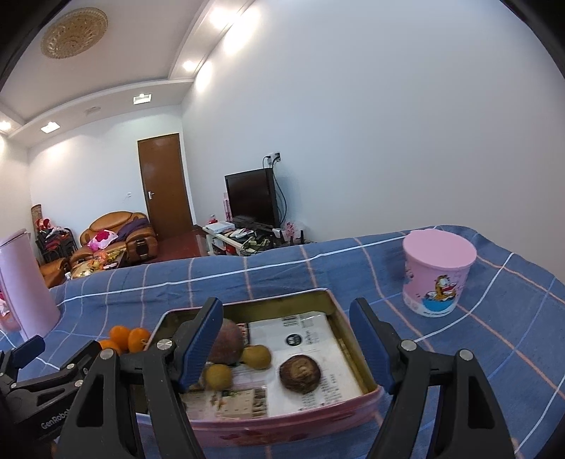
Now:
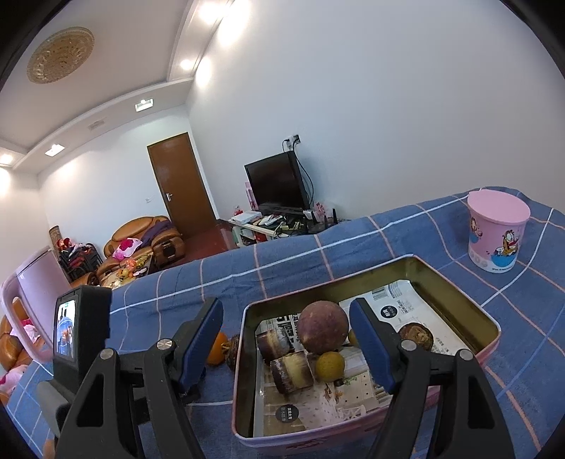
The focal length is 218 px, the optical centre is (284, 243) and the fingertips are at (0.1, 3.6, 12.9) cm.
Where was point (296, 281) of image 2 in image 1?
[219, 296]
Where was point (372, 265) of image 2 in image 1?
[284, 293]
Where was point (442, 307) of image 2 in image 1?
[349, 345]
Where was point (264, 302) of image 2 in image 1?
[185, 310]
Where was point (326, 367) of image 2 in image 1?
[212, 376]
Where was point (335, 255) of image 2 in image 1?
[257, 279]
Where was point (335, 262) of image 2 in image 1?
[256, 285]
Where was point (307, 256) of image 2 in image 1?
[232, 276]
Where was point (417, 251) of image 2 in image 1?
[342, 285]
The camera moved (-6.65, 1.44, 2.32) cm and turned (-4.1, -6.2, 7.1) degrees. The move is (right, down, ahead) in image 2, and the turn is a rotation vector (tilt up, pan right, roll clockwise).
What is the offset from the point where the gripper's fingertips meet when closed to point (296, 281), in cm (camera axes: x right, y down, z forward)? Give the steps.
Same point in image 1: (219, 296)
Lens distortion: too large to triangulate
Depth ≈ 27.8 cm
Right of the camera = (x - centre x) * depth / focal length = (296 - 284) * 27.8 / 218 = 1.5 cm
Down from the camera = (y - centre y) * depth / focal length = (281 - 243) * 27.8 / 218 = 4.8 cm
From the fingertips = (right, down, depth) - fingertips = (1.5, 4.8, 27.8) - (0.1, 3.6, 12.9) = (1.4, 1.2, 14.9) cm
Between the fingers? no
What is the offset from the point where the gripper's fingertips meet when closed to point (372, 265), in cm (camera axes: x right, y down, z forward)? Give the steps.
Same point in image 1: (284, 293)
Lens distortion: too large to triangulate
Depth ≈ 26.6 cm
Right of the camera ≈ 11.4 cm
Down from the camera ≈ 2.9 cm
From the fingertips = (right, down, depth) - fingertips = (11.4, 2.9, 26.6) - (0.1, 3.6, 12.9) = (11.3, -0.7, 13.7) cm
Between the fingers? no
